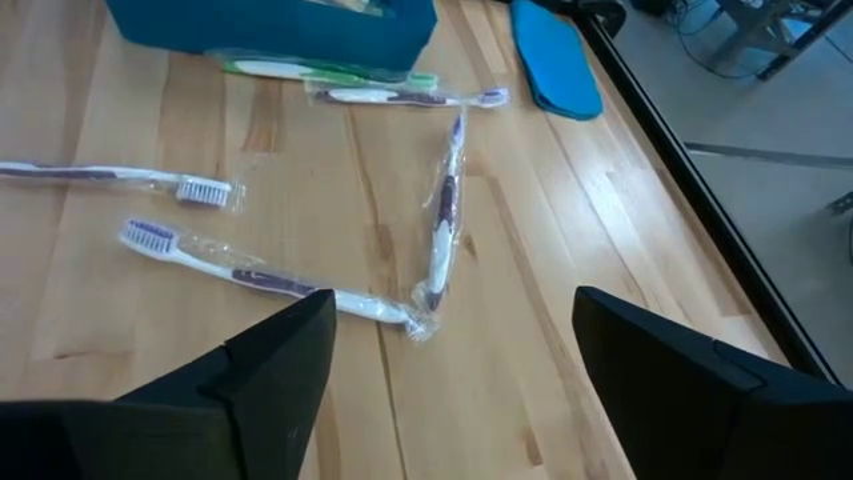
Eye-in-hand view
(1) To line the hand up with the toothbrush at 493,99, how far left or right, and how far up or down? A rough figure will do.
Solution: Right by 56 mm, then up by 32 mm
(2) How far does the arm still need to advance before the fingertips are even with the toothbrush at 493,99? A rough figure will do.
Solution: Approximately 348 mm
